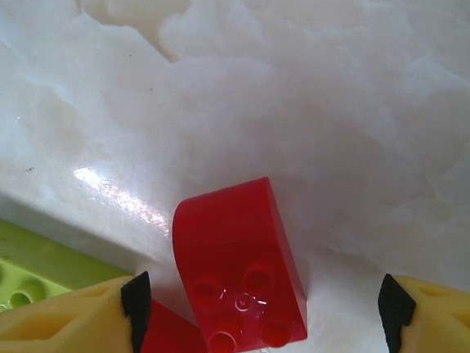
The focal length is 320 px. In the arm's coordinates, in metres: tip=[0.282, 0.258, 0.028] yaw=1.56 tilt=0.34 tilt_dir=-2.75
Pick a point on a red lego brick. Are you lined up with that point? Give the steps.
Red lego brick: at (237, 257)
Going straight down, the gripper lands at: (263, 292)
Offset right in the image ≈ -0.007 m
Offset up in the image ≈ 0.010 m
Image right, in the arm's axes = (cos(yaw), sin(yaw)) = (cos(1.56), sin(1.56)) = (0.011, 1.000)
Image up, in the arm's axes = (-sin(yaw), cos(yaw)) = (-1.000, 0.011)
Move = offset right * image right + offset up * image up = -0.007 * (0.011, 1.000) + 0.010 * (-1.000, 0.011) = (-0.010, -0.007) m
Target = tip + move = (0.282, 0.258) + (-0.010, -0.007) = (0.272, 0.251) m
Distance to move = sqrt((-0.010)^2 + (-0.007)^2) = 0.012 m
Lined up (within 0.02 m)? 0.012 < 0.02, so yes
